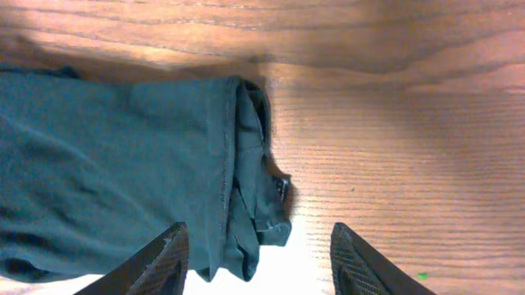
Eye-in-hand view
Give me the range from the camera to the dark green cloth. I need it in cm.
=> 18.4 cm.
